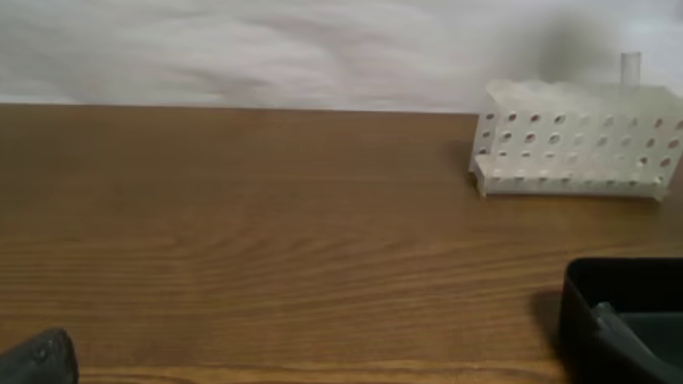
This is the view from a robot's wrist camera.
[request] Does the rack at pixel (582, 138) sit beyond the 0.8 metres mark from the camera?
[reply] no
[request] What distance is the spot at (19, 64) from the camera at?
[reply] 0.584 metres
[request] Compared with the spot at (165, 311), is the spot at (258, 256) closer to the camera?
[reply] no
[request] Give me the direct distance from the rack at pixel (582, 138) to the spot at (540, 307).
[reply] 0.180 metres
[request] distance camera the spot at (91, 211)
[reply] 0.430 metres
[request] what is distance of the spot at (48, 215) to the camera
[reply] 0.422 metres
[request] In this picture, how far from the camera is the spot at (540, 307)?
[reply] 0.365 metres
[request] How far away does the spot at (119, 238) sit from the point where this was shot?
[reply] 0.401 metres
